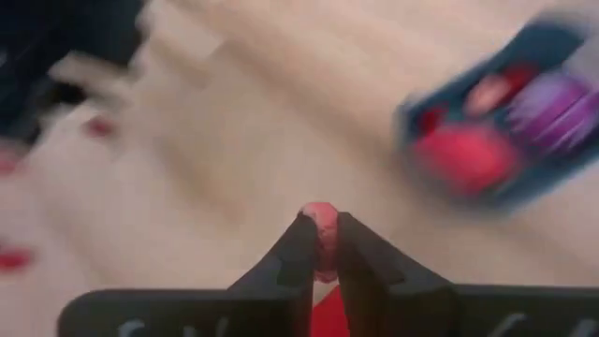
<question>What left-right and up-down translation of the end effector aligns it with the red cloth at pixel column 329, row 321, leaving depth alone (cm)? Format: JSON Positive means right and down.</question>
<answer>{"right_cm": 1.3, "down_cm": 12.6}</answer>
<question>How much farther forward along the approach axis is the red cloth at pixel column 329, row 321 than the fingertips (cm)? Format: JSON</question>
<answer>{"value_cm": 7.3}</answer>
